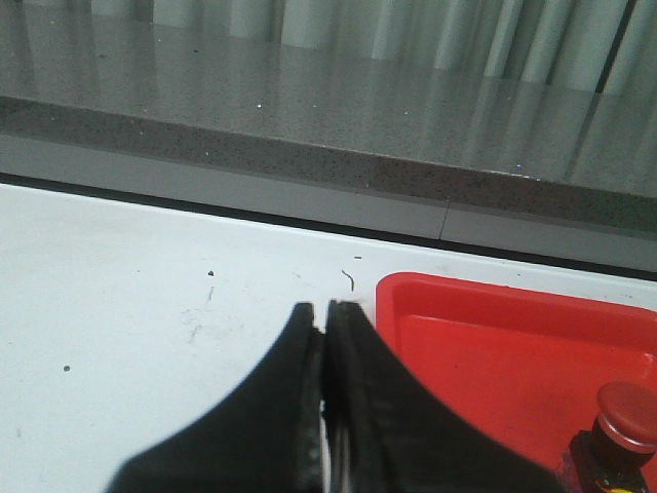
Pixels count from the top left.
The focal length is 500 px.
Query: Is the surface at column 23, row 207 farther from the camera than the surface at column 37, row 456, or is it the other way around?
Result: The surface at column 23, row 207.
Query: how far away is the surface at column 623, row 17 from the camera in this shot
Round it. Spell it out.
Result: One hundred six centimetres.
Query: What distance separates the surface at column 555, row 432 from the camera? Round it. Spell it out.
Result: Thirty-three centimetres.
Query: In this image, is the surface at column 106, row 205 over 90 centimetres away from the camera? Return a boolean.
Result: False
